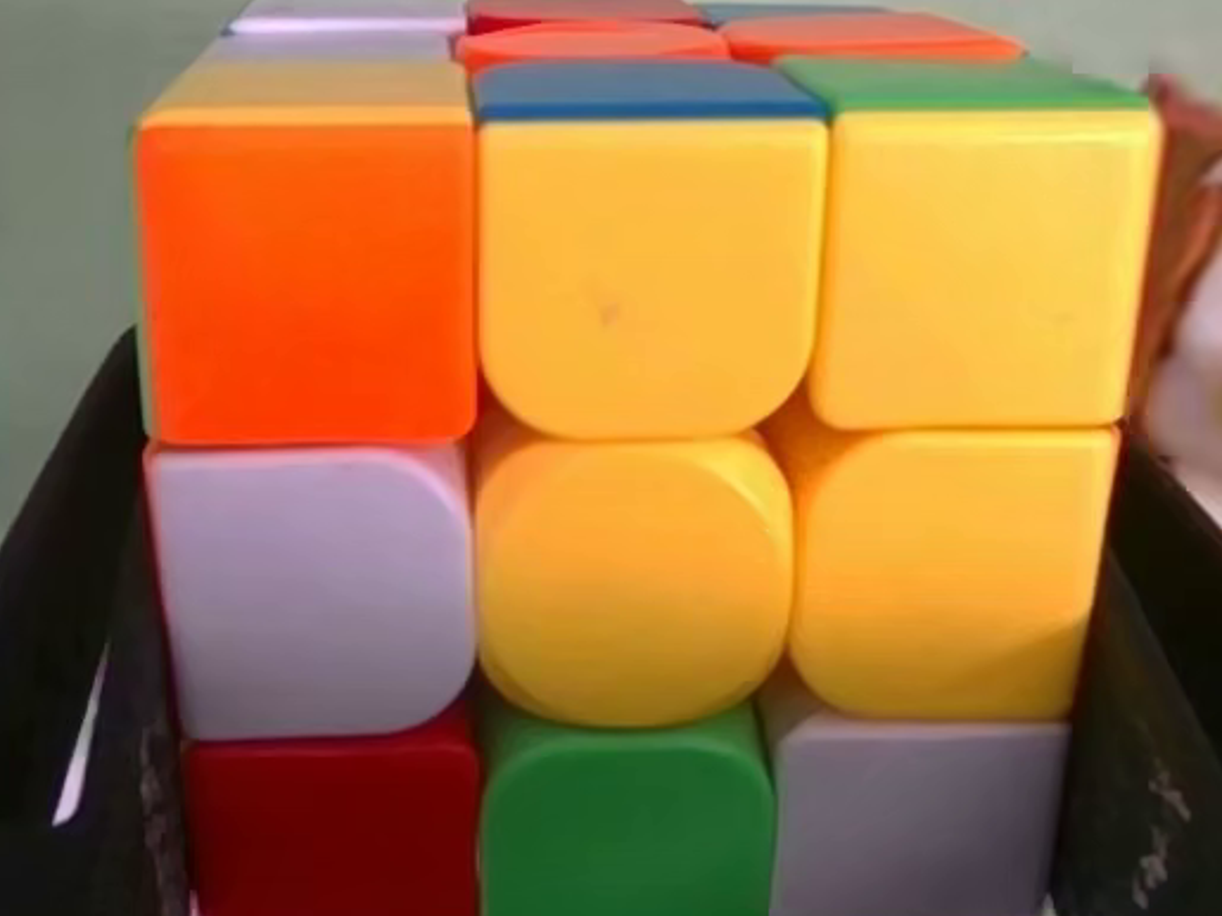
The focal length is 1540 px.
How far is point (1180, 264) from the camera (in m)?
0.207
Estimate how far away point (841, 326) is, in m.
0.095
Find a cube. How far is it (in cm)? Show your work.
Pixel: (644, 494)
Opposite edges: (477, 579), (792, 582)
Size in the image = √((792 − 477)² + (582 − 579)²) = 315 px
Physical size ≈ 2.1 cm
Depth = focal length × physical size / size in the image = 1540 × 2.1 / 315 = 10.3 cm
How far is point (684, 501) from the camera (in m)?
0.099
